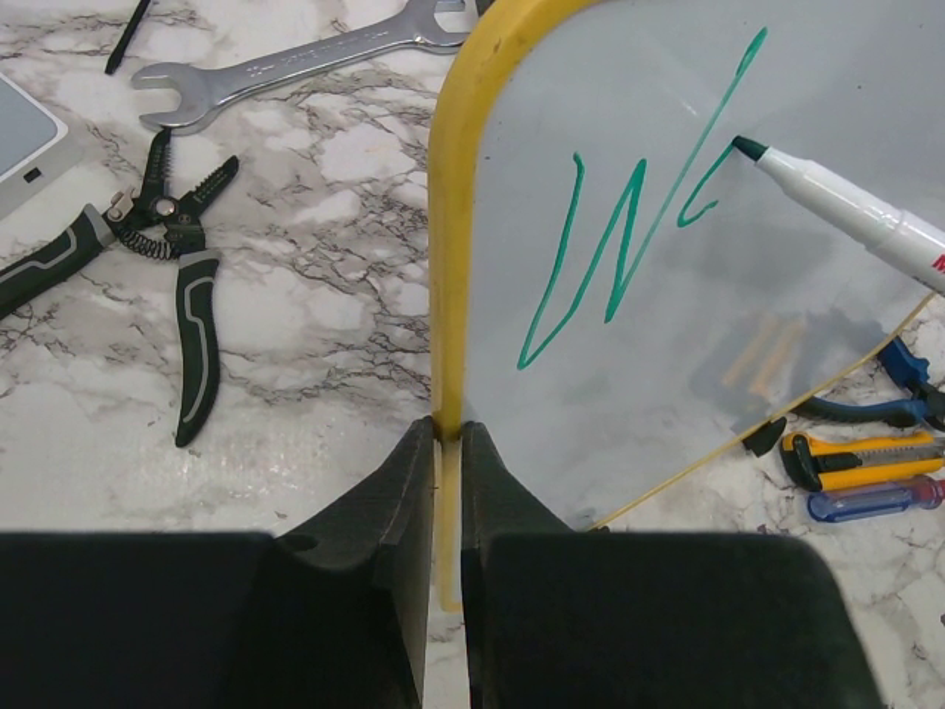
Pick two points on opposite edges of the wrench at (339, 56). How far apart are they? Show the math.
Physical size ≈ 17.5 cm
Edges: (180, 96), (444, 30)
Size in the image = √((444 - 180)² + (96 - 30)²) = 272 px
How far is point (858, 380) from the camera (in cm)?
42.0
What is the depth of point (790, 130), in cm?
12.2
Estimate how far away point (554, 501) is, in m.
0.236
